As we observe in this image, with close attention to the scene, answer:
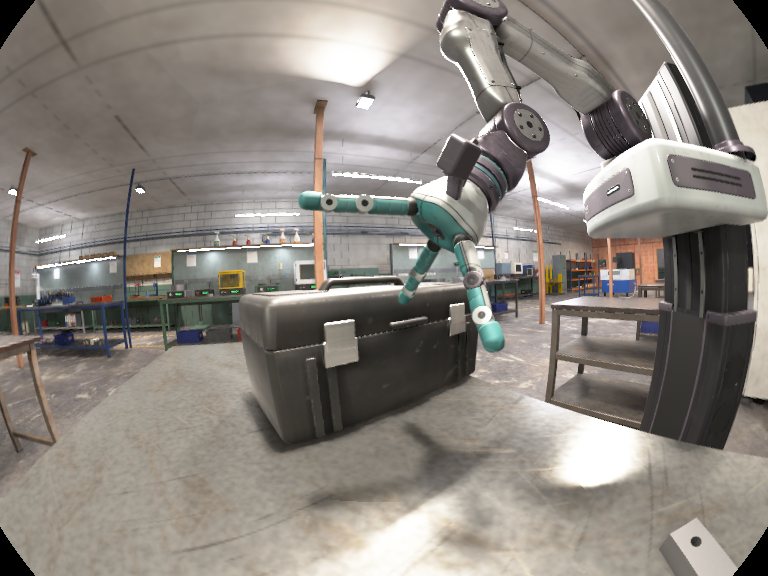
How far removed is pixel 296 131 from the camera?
11.491 ft

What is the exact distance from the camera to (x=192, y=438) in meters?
0.256

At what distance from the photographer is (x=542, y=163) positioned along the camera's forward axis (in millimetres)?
4625

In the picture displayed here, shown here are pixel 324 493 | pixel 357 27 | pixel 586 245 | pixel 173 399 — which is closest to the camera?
pixel 324 493

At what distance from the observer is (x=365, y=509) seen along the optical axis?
0.178 meters

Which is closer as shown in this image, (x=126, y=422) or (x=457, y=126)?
(x=126, y=422)

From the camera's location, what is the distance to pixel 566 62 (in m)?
0.233

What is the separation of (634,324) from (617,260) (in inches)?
240.84

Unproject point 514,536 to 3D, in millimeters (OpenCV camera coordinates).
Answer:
(97, 185, 126)

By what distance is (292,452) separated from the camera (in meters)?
0.263

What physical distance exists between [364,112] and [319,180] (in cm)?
126.8

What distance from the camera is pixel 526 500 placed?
0.161m

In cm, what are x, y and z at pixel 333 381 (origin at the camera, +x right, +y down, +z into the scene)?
(-6.0, 11.0, 30.5)

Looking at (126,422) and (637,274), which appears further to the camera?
(637,274)

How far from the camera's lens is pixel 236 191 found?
5633 millimetres

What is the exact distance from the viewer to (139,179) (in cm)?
363.1

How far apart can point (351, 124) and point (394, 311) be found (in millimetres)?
3986

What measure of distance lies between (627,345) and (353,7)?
131.13 inches

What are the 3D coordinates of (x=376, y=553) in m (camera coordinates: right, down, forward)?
(-0.005, 0.190, 0.129)

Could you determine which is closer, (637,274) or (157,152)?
(157,152)

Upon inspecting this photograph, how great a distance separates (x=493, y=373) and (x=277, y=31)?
386.1 cm

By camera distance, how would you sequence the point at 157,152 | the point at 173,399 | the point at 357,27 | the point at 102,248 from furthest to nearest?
the point at 102,248
the point at 157,152
the point at 357,27
the point at 173,399

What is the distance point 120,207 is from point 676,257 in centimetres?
892.0
